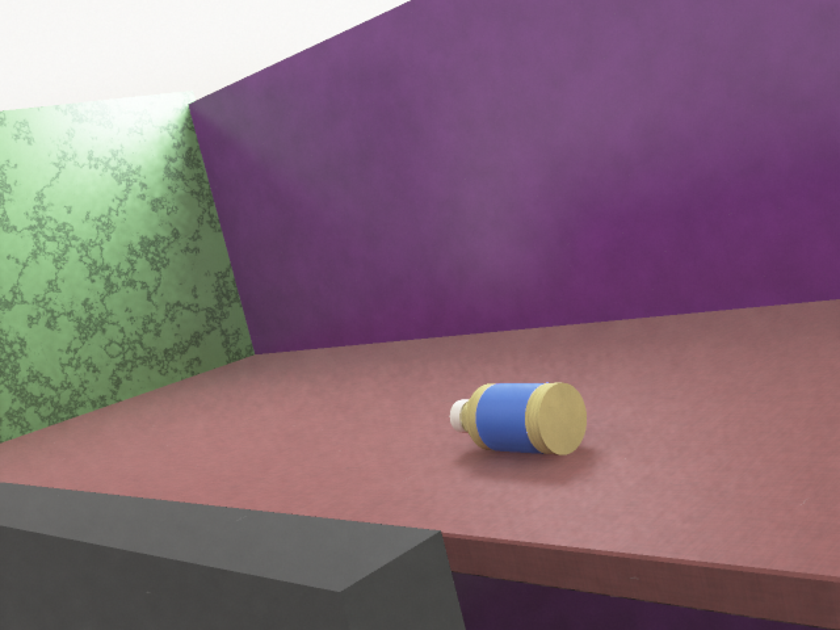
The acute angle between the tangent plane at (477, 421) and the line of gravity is 11°.
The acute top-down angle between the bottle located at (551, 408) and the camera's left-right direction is 49°.
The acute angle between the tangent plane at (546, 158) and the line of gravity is 0°.
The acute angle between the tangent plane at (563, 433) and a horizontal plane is 90°.
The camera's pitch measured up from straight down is 83°.
